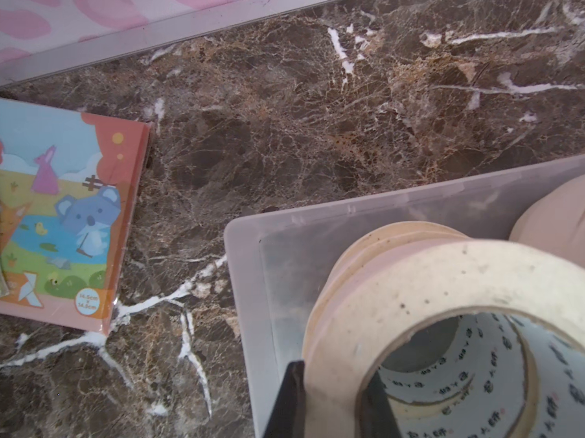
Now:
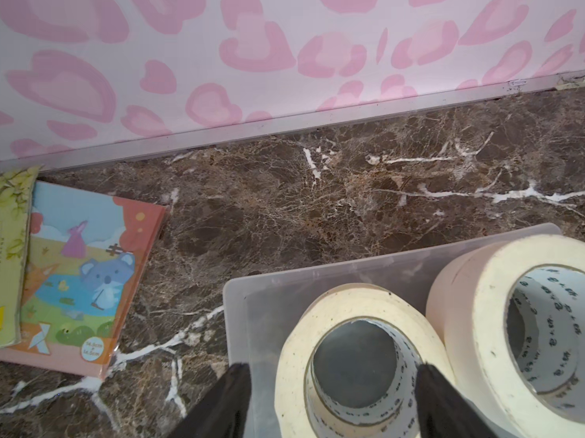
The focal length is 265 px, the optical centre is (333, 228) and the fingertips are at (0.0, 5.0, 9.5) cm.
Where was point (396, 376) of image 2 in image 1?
[458, 338]
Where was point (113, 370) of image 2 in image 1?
[117, 324]
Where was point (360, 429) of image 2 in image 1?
[414, 408]
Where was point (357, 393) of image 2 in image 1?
[406, 355]
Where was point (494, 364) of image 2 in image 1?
out of view
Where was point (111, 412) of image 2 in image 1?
[121, 368]
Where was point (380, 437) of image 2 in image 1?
[443, 424]
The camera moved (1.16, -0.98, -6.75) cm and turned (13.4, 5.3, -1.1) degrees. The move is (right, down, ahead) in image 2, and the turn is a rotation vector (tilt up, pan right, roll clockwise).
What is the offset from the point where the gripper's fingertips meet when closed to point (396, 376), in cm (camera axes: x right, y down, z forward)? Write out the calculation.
Same point in image 1: (458, 338)
Lens distortion: small
With the camera's turn undone = (458, 338) rotated by (-13.4, -5.3, 1.1) degrees = (441, 416)
Disparity in x = 441 − 396 = 45 px
Pixels from centre = 441 − 333 = 108 px
Depth = (focal length × move right − pixels from centre × move ahead) ÷ disparity = (265 × 1.16 − 108 × (-6.75)) ÷ 45 = (307.4 − (-729)) ÷ 45 = 1036.4 ÷ 45 = 23.0 cm
Right of the camera ≈ 5.5 cm
Down from the camera ≈ 12.0 cm
From the fingertips = (right, down, depth) − fingertips = (5.5, 12.0, 23.0) − (0.0, 5.0, 9.5) = (5.5, 7.0, 13.5) cm
Between the fingers? no
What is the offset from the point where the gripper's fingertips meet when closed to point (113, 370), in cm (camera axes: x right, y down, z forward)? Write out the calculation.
Same point in image 1: (117, 324)
Lens distortion: small
With the camera's turn undone = (117, 324) rotated by (-13.4, -5.3, 1.1) degrees = (36, 410)
Disparity in x = 36 − 113 = -77 px
Pixels from centre = 36 − 333 = -297 px
Depth = (focal length × move right − pixels from centre × move ahead) ÷ disparity = (265 × 1.16 − (-297) × (-6.75)) ÷ (-77) = (307.4 − 2004.75) ÷ (-77) = -1697.35 ÷ (-77) = 22.0 cm
Right of the camera ≈ -18.3 cm
Down from the camera ≈ 11.2 cm
From the fingertips = (right, down, depth) − fingertips = (-18.3, 11.2, 22.0) − (0.0, 5.0, 9.5) = (-18.3, 6.2, 12.5) cm
Between the fingers? no
